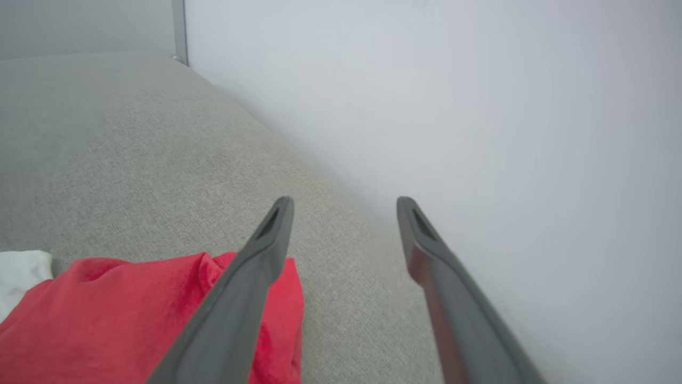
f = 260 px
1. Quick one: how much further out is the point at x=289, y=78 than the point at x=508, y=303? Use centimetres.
by 13.2 centimetres
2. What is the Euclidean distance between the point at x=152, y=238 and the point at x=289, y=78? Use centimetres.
Somewhere around 44.6 centimetres.
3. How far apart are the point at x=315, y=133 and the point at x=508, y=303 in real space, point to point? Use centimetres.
Estimated: 49.4 centimetres.
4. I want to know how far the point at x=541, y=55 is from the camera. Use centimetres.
Somewhere near 30.9 centimetres.
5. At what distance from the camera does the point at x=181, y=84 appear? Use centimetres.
48.1 centimetres from the camera.
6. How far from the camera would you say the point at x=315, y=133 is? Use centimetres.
I'd estimate 58.2 centimetres.
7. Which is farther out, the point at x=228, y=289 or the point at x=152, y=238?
Probably the point at x=152, y=238.
